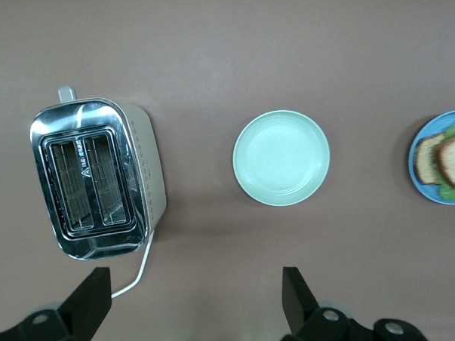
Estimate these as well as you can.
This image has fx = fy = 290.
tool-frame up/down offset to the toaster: up: 2.2 in
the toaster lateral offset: left: 7.1 in
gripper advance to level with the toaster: 11.9 in
